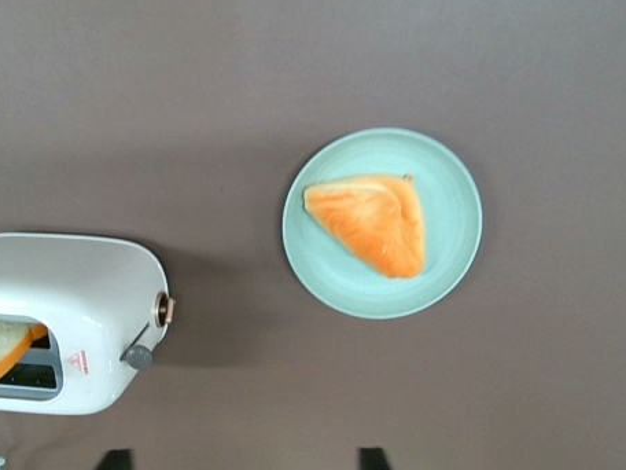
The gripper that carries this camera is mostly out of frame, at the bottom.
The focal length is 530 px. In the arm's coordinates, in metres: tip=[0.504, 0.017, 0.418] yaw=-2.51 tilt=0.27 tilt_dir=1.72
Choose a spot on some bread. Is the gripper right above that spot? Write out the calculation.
Bread: at (374, 213)
Where the gripper would land: (325, 178)
Offset right in the image ≈ 0.049 m
Offset up in the image ≈ -0.030 m
Image right, in the arm's axes = (cos(yaw), sin(yaw)) = (cos(-2.51), sin(-2.51)) = (-0.807, -0.590)
Image up, in the arm's axes = (-sin(yaw), cos(yaw)) = (0.590, -0.807)
Move = offset right × image right + offset up × image up = 0.049 × (-0.807, -0.590) + (-0.030) × (0.590, -0.807) = (-0.057, -0.005) m
Target = tip + move = (0.504, 0.017) + (-0.057, -0.005) = (0.447, 0.012) m
Distance to move = √((-0.057)² + (-0.005)²) = 0.057 m
Lined up (within 0.02 m)? 0.057 ≥ 0.02, so no
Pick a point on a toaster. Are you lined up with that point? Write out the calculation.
Toaster: at (95, 289)
Where the gripper would land: (325, 178)
Offset right in the image ≈ -0.201 m
Offset up in the image ≈ -0.077 m
Image right, in the arm's axes = (cos(yaw), sin(yaw)) = (cos(-2.51), sin(-2.51)) = (-0.807, -0.590)
Image up, in the arm's axes = (-sin(yaw), cos(yaw)) = (0.590, -0.807)
Move = offset right × image right + offset up × image up = -0.201 × (-0.807, -0.590) + (-0.077) × (0.590, -0.807) = (0.117, 0.181) m
Target = tip + move = (0.504, 0.017) + (0.117, 0.181) = (0.621, 0.198) m
Distance to move = √(0.117² + 0.181²) = 0.216 m
Lined up (within 0.02 m)? 0.216 ≥ 0.02, so no
